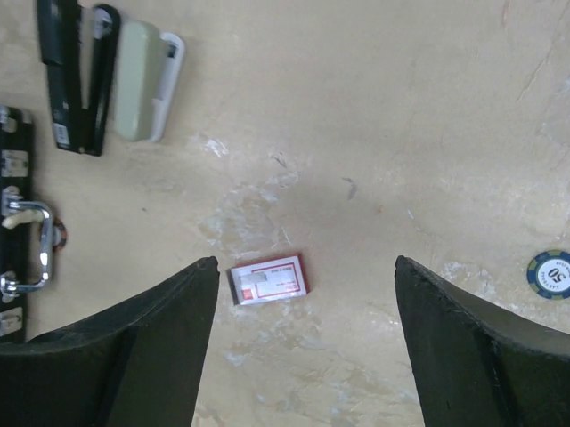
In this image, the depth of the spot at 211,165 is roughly 0.384 m.
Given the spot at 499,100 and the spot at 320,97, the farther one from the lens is the spot at 320,97.
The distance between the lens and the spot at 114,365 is 0.075 m.
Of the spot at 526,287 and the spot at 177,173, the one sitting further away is the spot at 177,173.
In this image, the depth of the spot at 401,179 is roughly 0.326 m.
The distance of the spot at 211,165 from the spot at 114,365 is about 0.321 m.
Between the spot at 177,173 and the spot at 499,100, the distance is 0.299 m.
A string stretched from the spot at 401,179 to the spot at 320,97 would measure 0.102 m.
